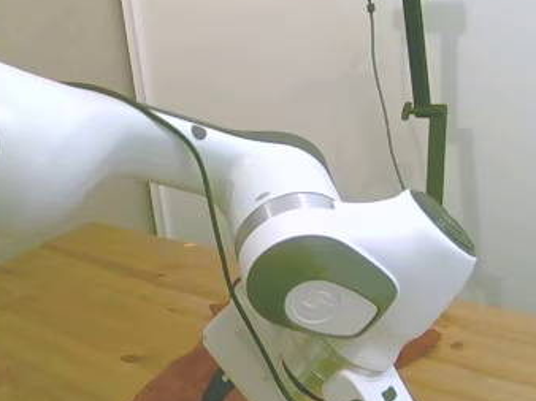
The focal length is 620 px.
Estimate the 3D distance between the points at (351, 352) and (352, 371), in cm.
1.7
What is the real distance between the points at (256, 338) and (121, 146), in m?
0.238
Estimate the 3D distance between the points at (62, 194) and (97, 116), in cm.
6.0
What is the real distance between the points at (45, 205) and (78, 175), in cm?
2.8
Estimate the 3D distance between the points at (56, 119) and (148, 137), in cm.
11.8
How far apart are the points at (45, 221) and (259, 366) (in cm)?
28.3
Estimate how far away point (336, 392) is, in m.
0.493
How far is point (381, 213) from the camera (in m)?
0.450
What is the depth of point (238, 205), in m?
0.489
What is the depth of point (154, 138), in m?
0.482
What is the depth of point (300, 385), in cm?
52.3
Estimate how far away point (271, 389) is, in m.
0.557
